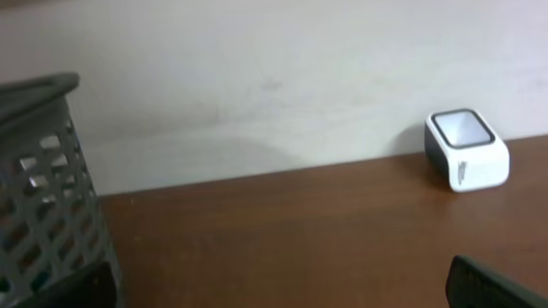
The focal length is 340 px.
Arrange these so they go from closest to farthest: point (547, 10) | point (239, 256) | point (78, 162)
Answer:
point (78, 162), point (239, 256), point (547, 10)

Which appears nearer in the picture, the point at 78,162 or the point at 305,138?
the point at 78,162

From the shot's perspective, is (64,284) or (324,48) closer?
(64,284)

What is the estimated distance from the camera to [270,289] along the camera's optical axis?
0.41 m

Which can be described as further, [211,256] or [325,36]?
[325,36]

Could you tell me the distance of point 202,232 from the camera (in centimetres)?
53.0

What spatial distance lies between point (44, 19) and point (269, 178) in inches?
18.04

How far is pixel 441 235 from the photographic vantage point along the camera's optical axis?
0.43 metres

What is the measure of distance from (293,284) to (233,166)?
309 millimetres

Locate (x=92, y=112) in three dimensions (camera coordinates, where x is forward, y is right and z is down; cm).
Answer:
(62.3, -33.1, -7.6)

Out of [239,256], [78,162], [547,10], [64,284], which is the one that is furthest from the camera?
[547,10]

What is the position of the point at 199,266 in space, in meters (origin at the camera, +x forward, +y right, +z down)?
(0.466, -0.102, 0.155)

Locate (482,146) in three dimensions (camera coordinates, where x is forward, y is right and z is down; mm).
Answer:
(482, 305, -11)

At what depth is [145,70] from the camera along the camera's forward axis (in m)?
0.58

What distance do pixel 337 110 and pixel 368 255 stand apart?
0.27m

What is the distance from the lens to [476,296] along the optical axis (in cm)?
7.9

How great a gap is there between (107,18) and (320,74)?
0.36 m

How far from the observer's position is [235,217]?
551 mm

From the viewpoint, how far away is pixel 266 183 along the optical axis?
0.62 meters

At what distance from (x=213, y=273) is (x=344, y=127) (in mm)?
340

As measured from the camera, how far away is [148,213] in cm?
60.9

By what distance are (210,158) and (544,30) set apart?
609 millimetres

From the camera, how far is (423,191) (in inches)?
20.30
